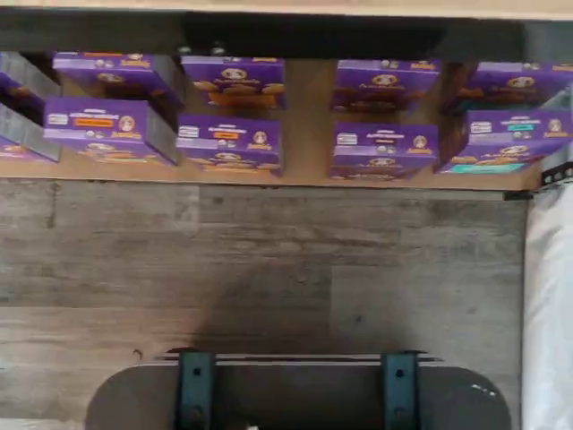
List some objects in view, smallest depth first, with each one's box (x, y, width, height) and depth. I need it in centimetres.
purple snack box: [438, 110, 135, 64]; 72.3 cm
purple snack box: [330, 122, 109, 58]; 72.4 cm
purple snack box: [176, 115, 106, 61]; 73.2 cm
purple snack box: [44, 97, 134, 68]; 73.4 cm
purple snack box: [443, 62, 130, 51]; 76.5 cm
purple snack box: [53, 52, 132, 56]; 77.6 cm
purple snack box: [332, 60, 109, 51]; 79.2 cm
purple snack box: [182, 56, 103, 52]; 80.7 cm
purple snack box: [0, 104, 60, 58]; 81.3 cm
purple snack box: [0, 52, 61, 70]; 83.3 cm
white plastic bag: [522, 184, 51, 246]; 92.1 cm
wooden shelf: [0, 60, 540, 131]; 93.0 cm

